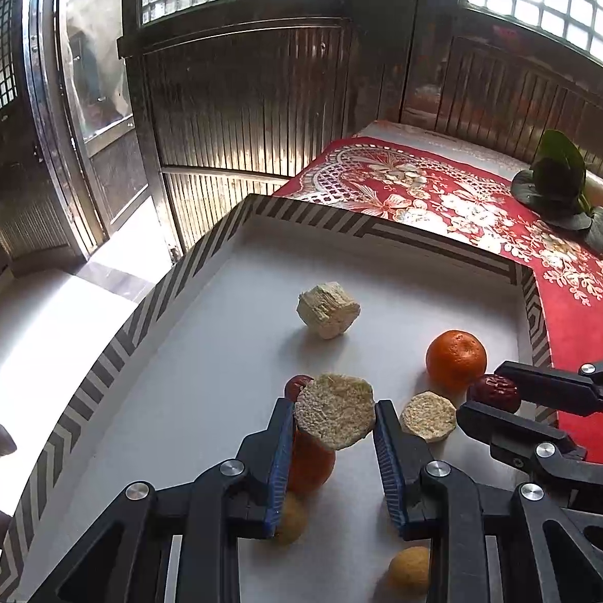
the location of the white tray at pixel 214,364 relative to the small orange fruit at pixel 455,357, in camera left/right, up/down, forward/back: 5 in to the left, 0 in down and 1 in forward
Taking the pale rough cut chunk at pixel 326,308 as reference, the white tray at pixel 214,364 appears on the left side in the photo.
